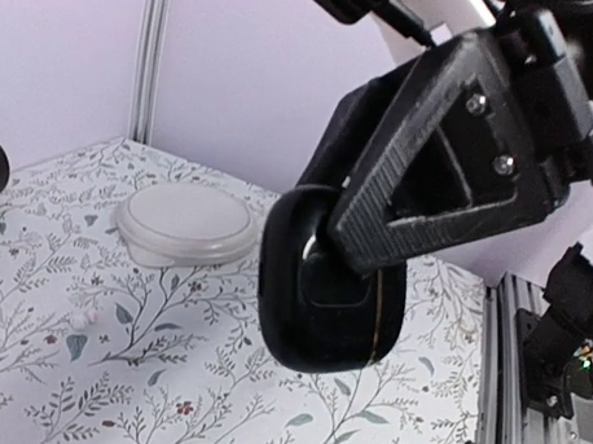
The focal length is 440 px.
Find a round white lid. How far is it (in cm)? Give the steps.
Position in the image: (170, 224)
Edges: (117, 225), (255, 225)
Size in the image = 255 - 117 = 138 px
Physical size ≈ 17.3 cm
Depth = focal length × physical size / size in the image = 440 × 17.3 / 138 = 55.2 cm
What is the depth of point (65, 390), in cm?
31.4
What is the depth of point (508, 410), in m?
0.392
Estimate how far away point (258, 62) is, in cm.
69.9
